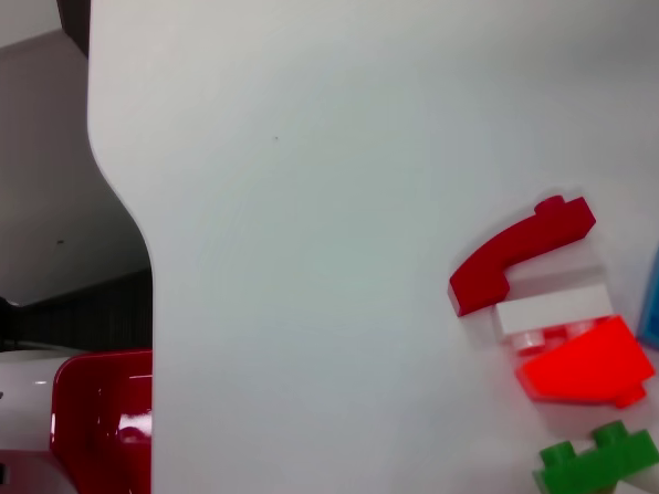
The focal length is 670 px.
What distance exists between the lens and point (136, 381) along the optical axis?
0.728 metres

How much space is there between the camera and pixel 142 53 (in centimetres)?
25.5

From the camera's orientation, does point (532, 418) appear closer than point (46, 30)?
Yes

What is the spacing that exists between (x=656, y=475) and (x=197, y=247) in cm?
15.7

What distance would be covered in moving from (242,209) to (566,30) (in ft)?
0.421

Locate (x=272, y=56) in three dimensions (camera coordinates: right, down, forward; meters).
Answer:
(-0.021, -0.070, 0.247)

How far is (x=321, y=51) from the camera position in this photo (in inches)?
9.66

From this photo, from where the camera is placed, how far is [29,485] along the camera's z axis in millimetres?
591

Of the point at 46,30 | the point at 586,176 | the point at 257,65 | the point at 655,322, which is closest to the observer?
the point at 655,322

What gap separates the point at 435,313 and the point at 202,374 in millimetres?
76

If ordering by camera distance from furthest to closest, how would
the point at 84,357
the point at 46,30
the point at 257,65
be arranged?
1. the point at 84,357
2. the point at 46,30
3. the point at 257,65

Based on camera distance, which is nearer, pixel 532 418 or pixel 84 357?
pixel 532 418

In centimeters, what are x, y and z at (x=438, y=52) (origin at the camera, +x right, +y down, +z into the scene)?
(3.9, -6.9, 23.9)

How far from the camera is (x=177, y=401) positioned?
0.698 ft

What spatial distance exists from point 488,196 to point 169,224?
0.355ft

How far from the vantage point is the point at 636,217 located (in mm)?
212

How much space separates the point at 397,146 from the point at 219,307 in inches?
3.20

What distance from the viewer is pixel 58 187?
0.724 metres

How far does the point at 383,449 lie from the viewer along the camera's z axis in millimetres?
201

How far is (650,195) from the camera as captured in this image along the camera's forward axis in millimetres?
214

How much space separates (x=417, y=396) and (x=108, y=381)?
0.578m

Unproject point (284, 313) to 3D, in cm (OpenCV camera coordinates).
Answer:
(-1.5, 2.2, 21.7)

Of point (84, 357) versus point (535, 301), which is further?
point (84, 357)
